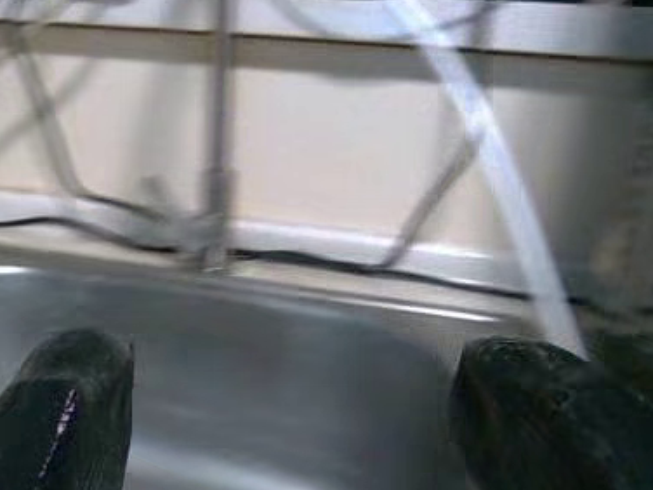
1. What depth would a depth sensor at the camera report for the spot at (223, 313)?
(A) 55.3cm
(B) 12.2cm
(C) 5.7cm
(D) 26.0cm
A
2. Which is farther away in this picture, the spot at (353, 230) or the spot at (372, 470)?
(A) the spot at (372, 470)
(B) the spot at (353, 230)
B
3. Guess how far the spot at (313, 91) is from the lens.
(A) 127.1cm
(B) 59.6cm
B
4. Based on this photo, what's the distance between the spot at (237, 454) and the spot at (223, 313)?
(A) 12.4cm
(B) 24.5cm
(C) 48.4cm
A
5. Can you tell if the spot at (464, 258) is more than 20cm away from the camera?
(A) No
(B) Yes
B
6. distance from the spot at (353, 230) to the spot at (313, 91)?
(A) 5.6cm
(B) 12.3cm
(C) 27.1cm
B
